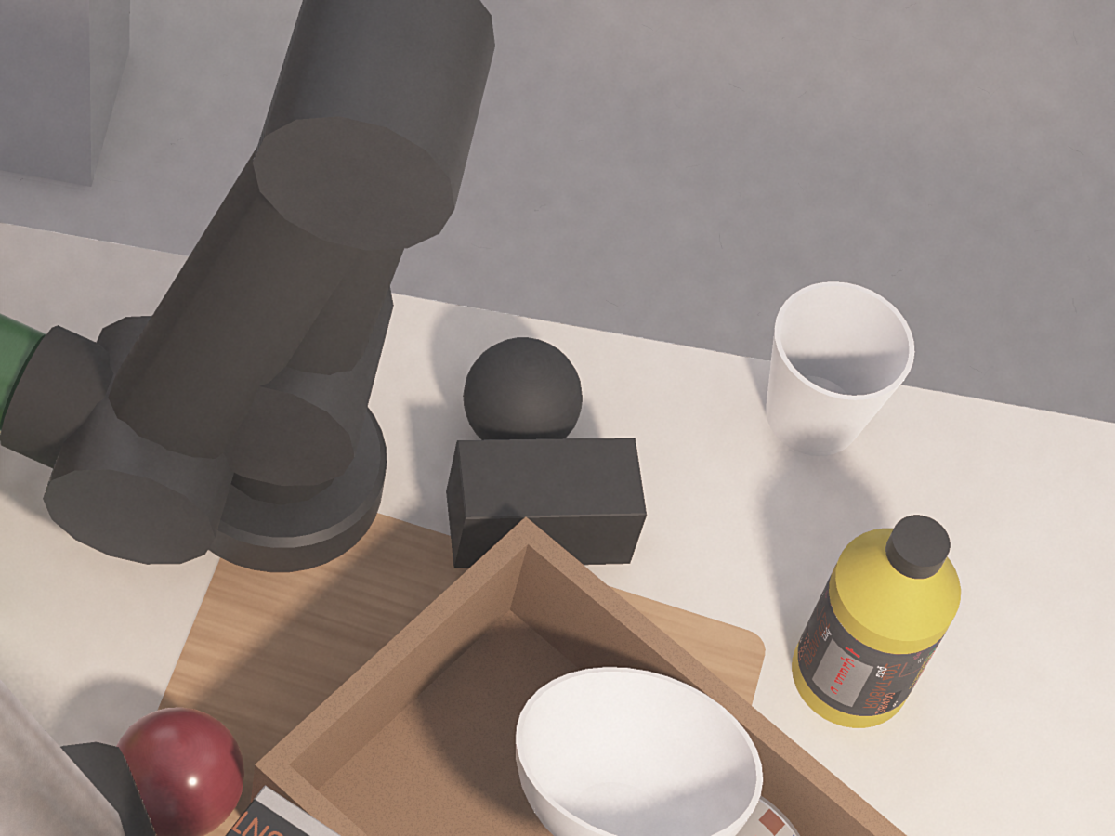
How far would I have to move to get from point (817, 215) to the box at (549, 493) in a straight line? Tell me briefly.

About 1.48 meters apart.

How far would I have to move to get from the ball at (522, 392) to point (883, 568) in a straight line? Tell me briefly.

About 0.23 meters apart.

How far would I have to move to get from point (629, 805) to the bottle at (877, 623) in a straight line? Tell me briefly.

About 0.16 meters apart.

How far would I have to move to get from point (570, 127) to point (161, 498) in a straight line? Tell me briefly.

About 1.59 meters apart.

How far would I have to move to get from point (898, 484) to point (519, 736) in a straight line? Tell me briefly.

About 0.34 meters apart.

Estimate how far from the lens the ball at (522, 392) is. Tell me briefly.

About 1.39 meters from the camera.

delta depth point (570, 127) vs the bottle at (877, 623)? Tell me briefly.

Roughly 1.52 meters.

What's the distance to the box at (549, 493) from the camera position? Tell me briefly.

The camera is 1.36 meters from the box at (549, 493).

